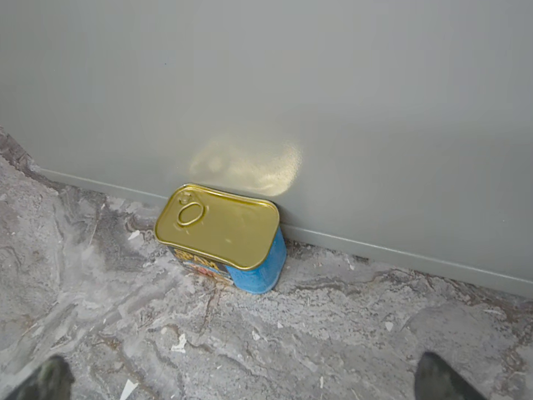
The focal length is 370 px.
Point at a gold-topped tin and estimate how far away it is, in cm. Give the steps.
Position in the image: (222, 226)
Endpoints: (206, 257), (227, 193)
Apparent span = sqrt((227 - 206)**2 + (257 - 193)**2) = 67 px
True span ~ 5.2 cm
Distance = focal length * true span / apparent span = 370 * 5.2 / 67 = 28.7 cm
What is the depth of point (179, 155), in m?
0.293
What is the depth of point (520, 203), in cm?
18.9
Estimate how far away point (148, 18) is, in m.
0.200
